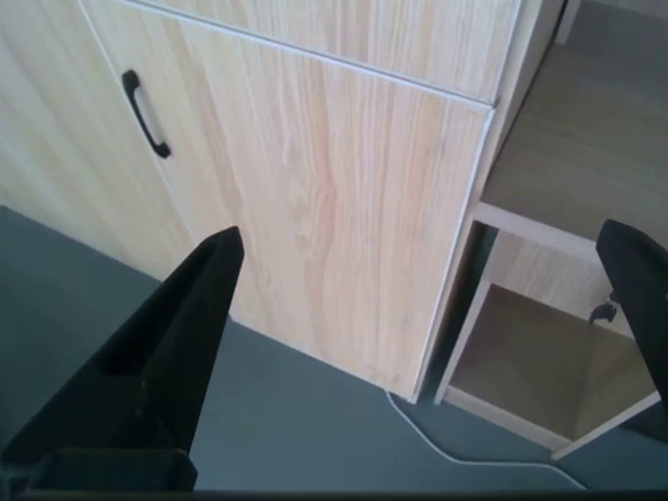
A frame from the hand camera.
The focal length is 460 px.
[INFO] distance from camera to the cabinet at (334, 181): 52.6 centimeters
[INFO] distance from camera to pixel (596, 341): 96.7 centimeters
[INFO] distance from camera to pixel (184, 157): 65.6 centimeters
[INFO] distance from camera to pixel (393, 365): 86.5 centimeters
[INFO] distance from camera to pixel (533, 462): 98.6 centimeters
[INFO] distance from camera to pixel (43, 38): 61.5 centimeters
